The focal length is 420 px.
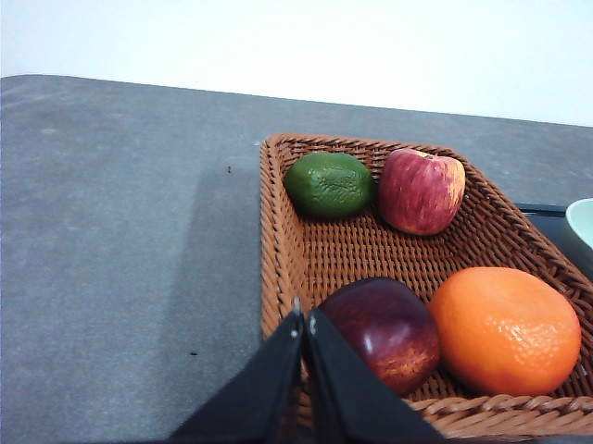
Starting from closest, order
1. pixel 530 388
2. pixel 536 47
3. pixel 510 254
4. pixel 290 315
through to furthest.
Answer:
pixel 290 315 → pixel 530 388 → pixel 510 254 → pixel 536 47

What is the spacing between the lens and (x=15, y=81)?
62.3 cm

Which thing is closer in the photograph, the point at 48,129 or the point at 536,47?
the point at 48,129

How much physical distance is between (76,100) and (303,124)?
0.317 metres

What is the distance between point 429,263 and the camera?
0.345 metres

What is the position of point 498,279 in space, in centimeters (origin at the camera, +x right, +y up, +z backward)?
(10.7, -3.3, -23.7)

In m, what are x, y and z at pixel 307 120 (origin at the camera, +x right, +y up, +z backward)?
(-0.002, 0.154, -0.641)

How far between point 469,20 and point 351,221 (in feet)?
1.560

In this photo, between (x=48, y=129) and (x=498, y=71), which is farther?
(x=498, y=71)

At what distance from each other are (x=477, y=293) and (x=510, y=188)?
34.1 centimetres

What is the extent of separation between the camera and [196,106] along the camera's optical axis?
0.630m

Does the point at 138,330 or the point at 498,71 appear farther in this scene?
the point at 498,71

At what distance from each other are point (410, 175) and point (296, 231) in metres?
0.102

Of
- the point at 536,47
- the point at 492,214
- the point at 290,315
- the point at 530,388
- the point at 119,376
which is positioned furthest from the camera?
the point at 536,47

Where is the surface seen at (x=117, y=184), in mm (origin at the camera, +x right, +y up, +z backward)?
(-187, 36, -412)

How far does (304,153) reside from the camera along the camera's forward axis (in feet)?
1.327

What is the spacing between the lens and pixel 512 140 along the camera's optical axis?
0.675 metres

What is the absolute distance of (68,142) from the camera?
0.475m

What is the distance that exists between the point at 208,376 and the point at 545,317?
184 millimetres

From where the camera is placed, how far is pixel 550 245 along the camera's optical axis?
0.292 meters

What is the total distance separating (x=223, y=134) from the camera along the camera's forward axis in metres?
0.553

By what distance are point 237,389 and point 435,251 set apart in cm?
30.3

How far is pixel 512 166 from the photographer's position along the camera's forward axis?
1.914 feet
